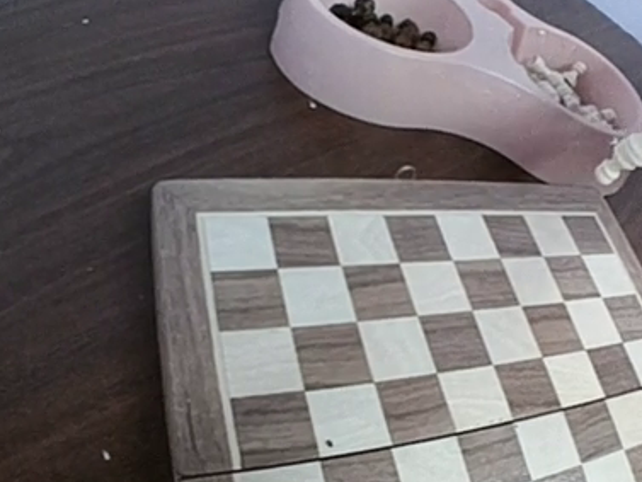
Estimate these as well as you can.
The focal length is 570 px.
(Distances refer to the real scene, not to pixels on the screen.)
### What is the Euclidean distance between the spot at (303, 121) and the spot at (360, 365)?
The distance separating the spot at (303, 121) and the spot at (360, 365) is roughly 7.0 inches.

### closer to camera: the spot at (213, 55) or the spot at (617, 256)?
In the depth comparison of the spot at (213, 55) and the spot at (617, 256), the closer one is the spot at (617, 256).

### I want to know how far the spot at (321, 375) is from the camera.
From the viewpoint of this photo, the spot at (321, 375) is 9.1 inches away.

